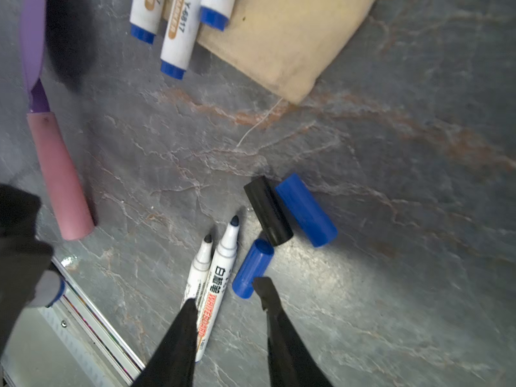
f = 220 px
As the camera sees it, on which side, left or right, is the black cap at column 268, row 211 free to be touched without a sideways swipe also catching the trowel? right
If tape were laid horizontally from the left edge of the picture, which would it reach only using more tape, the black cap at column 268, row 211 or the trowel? the black cap
